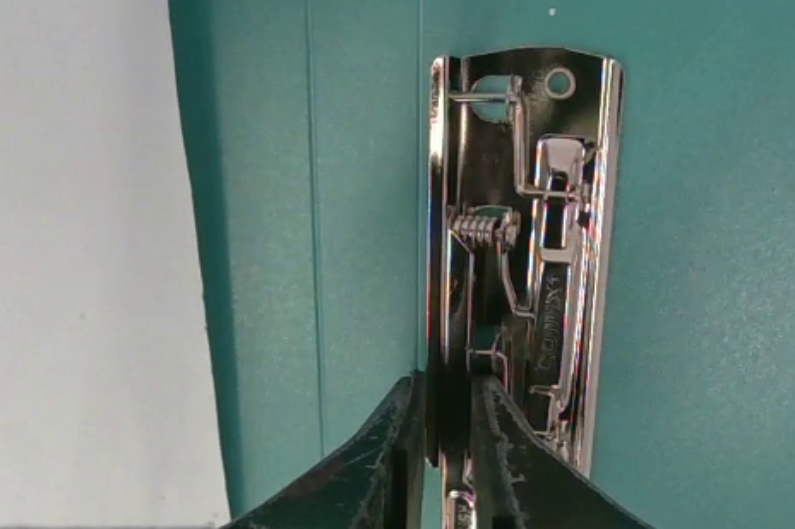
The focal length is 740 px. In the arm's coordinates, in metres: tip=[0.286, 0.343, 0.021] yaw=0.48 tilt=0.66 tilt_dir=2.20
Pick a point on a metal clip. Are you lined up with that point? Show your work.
Metal clip: pixel (523, 101)
Going straight down, the gripper lands at: (447, 389)
Error right in the image ≈ 0.014 m
Error up in the image ≈ 0.057 m
Image right, in the arm's axes = (cos(yaw), sin(yaw)) = (cos(0.48), sin(0.48)) = (0.887, 0.462)
Image up, in the arm's axes = (-sin(yaw), cos(yaw)) = (-0.462, 0.887)
Move = error right × image right + error up × image up = 0.014 × (0.887, 0.462) + 0.057 × (-0.462, 0.887) = (-0.014, 0.057) m
Goal = tip + move = (0.286, 0.343) + (-0.014, 0.057) = (0.272, 0.400) m
Length of the move = √((-0.014)² + 0.057²) = 0.059 m
Lined up (within 0.02 m)? 0.059 ≥ 0.02, so no
